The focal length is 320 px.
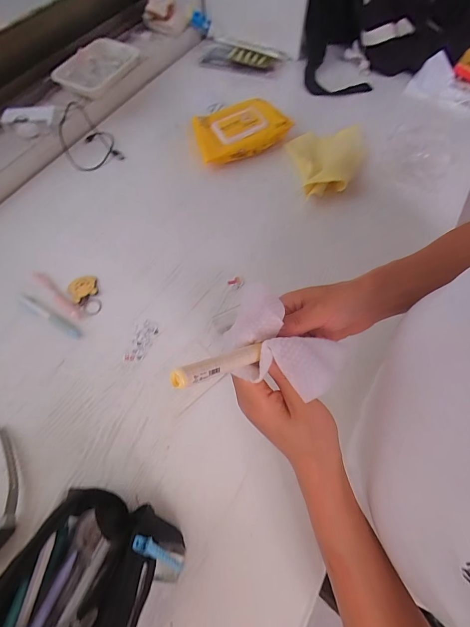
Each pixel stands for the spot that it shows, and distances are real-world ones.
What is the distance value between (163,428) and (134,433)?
0.036 metres

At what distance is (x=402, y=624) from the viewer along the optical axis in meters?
0.227

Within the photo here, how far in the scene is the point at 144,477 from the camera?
14.19 inches

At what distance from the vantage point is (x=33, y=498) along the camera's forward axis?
356 mm

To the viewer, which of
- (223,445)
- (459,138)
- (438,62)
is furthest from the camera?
(438,62)

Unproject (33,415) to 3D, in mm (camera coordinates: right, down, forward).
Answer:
(-251, 127, 398)

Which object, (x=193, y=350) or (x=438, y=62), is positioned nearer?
(x=193, y=350)

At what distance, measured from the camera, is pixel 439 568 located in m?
0.178

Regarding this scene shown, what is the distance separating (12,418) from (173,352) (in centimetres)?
21.0

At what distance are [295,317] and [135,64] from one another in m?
0.713

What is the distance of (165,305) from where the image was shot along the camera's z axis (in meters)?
0.468

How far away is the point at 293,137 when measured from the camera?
2.016 ft

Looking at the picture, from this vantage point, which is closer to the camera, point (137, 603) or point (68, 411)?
point (137, 603)

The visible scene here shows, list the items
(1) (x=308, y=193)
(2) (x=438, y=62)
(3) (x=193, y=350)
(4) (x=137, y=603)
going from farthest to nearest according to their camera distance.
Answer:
(2) (x=438, y=62) → (1) (x=308, y=193) → (3) (x=193, y=350) → (4) (x=137, y=603)

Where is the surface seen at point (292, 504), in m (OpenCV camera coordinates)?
(0.062, 0.208, 0.348)

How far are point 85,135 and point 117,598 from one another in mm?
723

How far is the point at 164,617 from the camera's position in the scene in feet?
1.008

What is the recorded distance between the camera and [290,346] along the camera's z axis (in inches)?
8.65

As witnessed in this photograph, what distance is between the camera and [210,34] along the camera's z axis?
0.806 m

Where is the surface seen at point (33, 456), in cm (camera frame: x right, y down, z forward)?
(-23.8, 16.9, 37.8)

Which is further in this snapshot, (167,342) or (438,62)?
(438,62)

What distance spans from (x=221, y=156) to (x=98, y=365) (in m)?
0.412

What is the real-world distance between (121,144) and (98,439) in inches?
21.23
